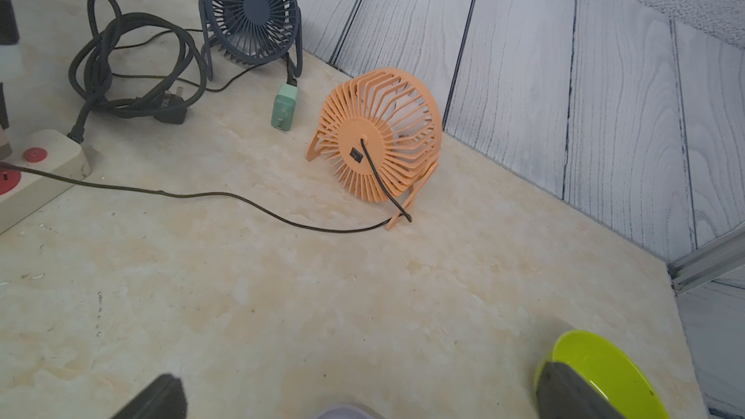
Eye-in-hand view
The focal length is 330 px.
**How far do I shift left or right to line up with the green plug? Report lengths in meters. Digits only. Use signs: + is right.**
-0.079

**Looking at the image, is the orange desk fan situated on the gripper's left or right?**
right

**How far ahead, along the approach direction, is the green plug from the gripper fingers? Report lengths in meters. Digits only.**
0.355

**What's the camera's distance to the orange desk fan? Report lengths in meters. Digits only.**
0.334

